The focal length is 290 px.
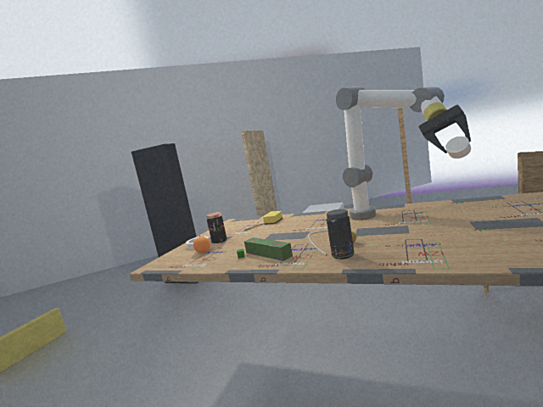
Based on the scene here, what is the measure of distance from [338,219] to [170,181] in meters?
2.241

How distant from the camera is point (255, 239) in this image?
1037 mm

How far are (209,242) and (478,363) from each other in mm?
1376

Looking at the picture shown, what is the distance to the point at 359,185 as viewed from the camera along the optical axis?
1193 mm

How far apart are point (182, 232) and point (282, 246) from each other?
211.5cm

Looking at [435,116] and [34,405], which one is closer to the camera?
[435,116]

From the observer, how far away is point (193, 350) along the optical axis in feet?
6.122

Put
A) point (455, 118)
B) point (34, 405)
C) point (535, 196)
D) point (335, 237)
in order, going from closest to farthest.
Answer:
1. point (335, 237)
2. point (455, 118)
3. point (535, 196)
4. point (34, 405)

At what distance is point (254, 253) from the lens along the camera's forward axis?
101.6 centimetres

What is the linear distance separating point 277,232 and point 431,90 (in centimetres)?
77.2

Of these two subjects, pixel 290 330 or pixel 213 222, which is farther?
pixel 290 330

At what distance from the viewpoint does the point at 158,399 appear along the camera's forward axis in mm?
1516

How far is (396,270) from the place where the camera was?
717mm

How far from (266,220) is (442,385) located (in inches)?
42.10

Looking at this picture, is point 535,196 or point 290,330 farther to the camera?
point 290,330

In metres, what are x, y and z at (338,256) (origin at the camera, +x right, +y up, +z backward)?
(0.191, -0.152, -0.843)

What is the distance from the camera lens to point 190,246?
48.32 inches

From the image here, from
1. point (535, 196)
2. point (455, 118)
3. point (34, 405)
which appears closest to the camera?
point (455, 118)

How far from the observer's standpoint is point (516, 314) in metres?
1.663

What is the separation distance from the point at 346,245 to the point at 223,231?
58.9cm

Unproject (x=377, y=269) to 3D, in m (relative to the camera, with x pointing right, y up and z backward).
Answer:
(0.268, -0.167, -0.745)

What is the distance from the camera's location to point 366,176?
1.186 meters

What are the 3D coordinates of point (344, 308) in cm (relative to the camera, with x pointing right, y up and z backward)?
(50.7, -72.4, -202.8)
